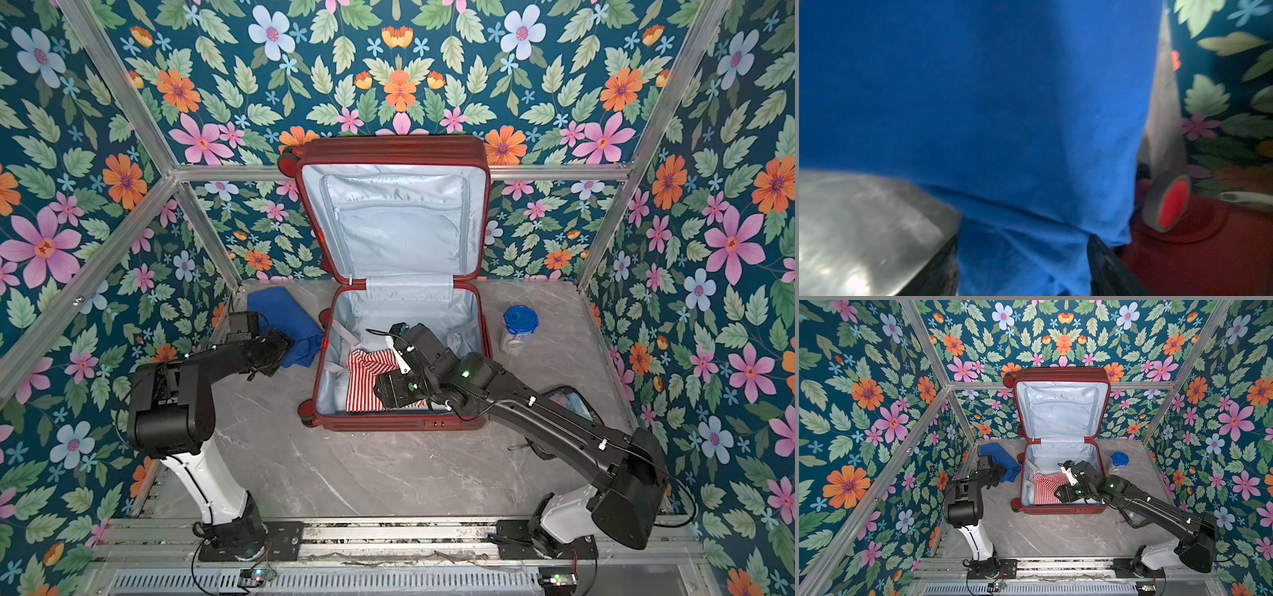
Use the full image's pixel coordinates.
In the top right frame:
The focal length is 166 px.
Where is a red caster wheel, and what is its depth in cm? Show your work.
Location: (1170, 202)
Edge pixels: (1151, 228), (1180, 174)
Size in pixels = √((1180 - 1151)² + (228 - 174)²) = 61 px
Real size ≈ 5.4 cm
Distance = focal length × real size / size in pixels = 166 × 5.4 / 61 = 14.7 cm
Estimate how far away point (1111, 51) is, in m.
0.103
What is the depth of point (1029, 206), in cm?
9.5
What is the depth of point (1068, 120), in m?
0.099
